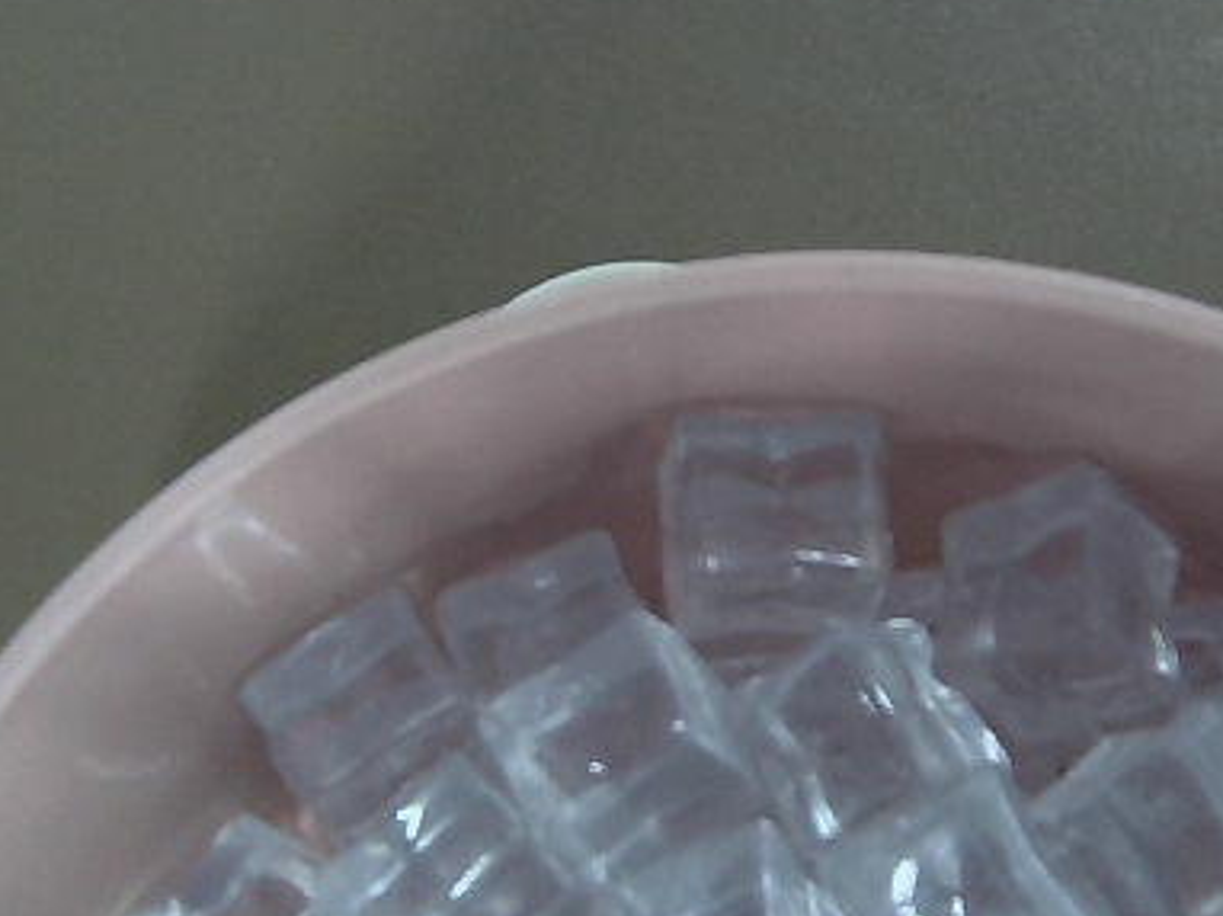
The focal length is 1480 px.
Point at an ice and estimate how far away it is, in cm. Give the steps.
Location: (356, 703)
Endpoints: (278, 767), (443, 656)
Size in pixels = sqrt((443 - 278)**2 + (767 - 656)**2) = 199 px
Actual size ~ 2.4 cm
Distance from the camera = focal length * actual size / size in pixels = 1480 * 2.4 / 199 = 17.8 cm
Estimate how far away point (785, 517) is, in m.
0.172
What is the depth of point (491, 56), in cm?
24.6
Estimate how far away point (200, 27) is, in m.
0.252
